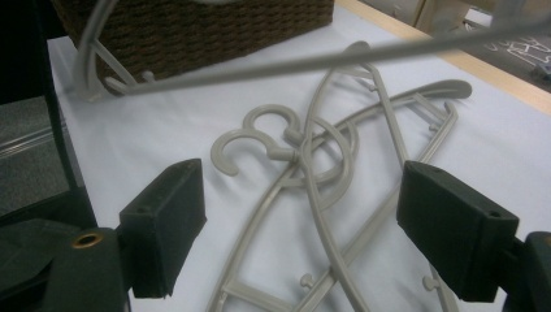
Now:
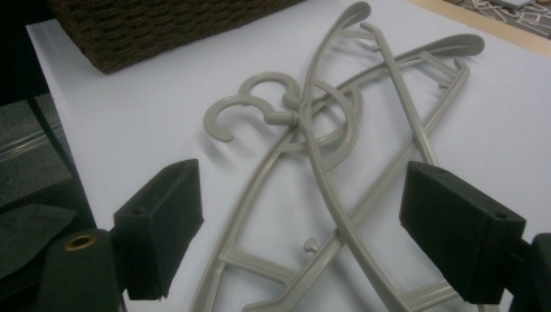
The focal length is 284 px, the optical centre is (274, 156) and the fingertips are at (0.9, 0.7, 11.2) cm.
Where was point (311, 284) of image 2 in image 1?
out of view
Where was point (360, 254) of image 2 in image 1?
[349, 289]
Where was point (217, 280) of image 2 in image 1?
[220, 310]
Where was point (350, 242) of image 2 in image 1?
[342, 281]
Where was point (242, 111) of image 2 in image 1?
[247, 144]
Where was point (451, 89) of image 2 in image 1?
[441, 131]
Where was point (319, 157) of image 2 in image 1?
[316, 195]
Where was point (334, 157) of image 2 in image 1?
[331, 196]
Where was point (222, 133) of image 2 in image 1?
[228, 166]
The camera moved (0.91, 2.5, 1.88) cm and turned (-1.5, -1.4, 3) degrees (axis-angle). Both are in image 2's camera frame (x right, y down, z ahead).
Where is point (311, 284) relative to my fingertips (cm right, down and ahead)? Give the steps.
Match in image 1: out of view, so can't triangulate
Estimated depth ≈ 17.0 cm
Right of the camera = (x - centre x) · depth / focal length = (311 - 274) · 17.0 / 284 = 2.2 cm
Down from the camera = (y - centre y) · depth / focal length = (284 - 156) · 17.0 / 284 = 7.7 cm
Offset = (right, down, depth) - fingertips = (2.2, 7.7, 17.0) - (0.9, 0.7, 11.2) = (1.3, 7.0, 5.8) cm
Would the fingertips close on that exact spot? no
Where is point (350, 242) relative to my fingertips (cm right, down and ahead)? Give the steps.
Match in image 1: (342, 281)
Lens distortion: small
Without the rotation = (342, 281) rotated by (1.5, 1.4, -3) degrees = (355, 269)
Parallax in y = 269 - 242 = 27 px
Pixels from centre = 269 - 156 = 113 px
Depth = (focal length · move down - pixels from centre · move ahead) / parallax = (284 · 2.5 - 113 · 1.88) / 27 = (710 - 212.44) / 27 = 497.56 / 27 = 18.4 cm
Right of the camera = (x - centre x) · depth / focal length = (350 - 274) · 18.4 / 284 = 4.9 cm
Down from the camera = (y - centre y) · depth / focal length = (242 - 156) · 18.4 / 284 = 5.6 cm
Offset = (right, down, depth) - fingertips = (4.9, 5.6, 18.4) - (0.9, 0.7, 11.2) = (4.0, 4.9, 7.2) cm
Would the fingertips close on that exact spot? no
